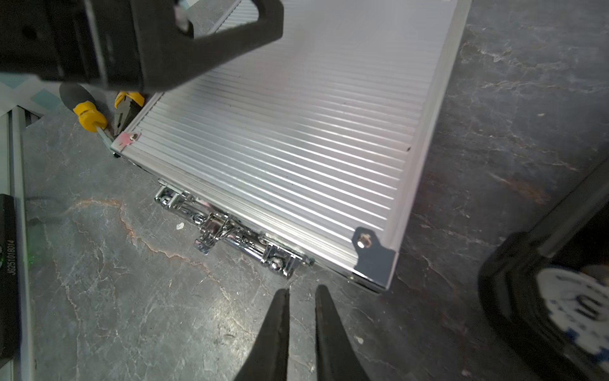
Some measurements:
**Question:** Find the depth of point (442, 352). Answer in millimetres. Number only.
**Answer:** 125

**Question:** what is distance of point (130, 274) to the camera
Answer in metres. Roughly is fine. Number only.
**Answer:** 0.19

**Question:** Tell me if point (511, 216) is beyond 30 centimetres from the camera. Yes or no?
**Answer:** No

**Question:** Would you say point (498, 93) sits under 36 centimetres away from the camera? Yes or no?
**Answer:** Yes

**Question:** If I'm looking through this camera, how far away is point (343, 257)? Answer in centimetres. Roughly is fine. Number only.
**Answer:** 10

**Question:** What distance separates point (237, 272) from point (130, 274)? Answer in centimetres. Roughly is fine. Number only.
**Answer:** 11

